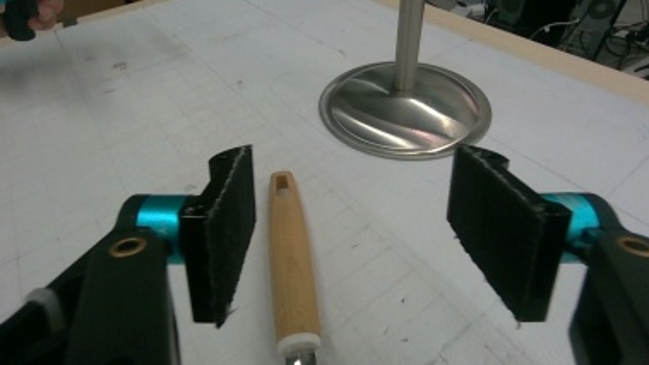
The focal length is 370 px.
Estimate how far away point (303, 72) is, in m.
0.38
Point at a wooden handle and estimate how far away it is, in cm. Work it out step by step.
Pixel: (293, 263)
Edges: (270, 270), (311, 266)
Size in the image = sqrt((311 - 270)**2 + (270 - 266)**2) = 41 px
Real size ~ 2.2 cm
Depth = focal length * real size / size in the image = 370 * 2.2 / 41 = 19.9 cm
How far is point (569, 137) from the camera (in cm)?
28.2
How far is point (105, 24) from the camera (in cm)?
52.5
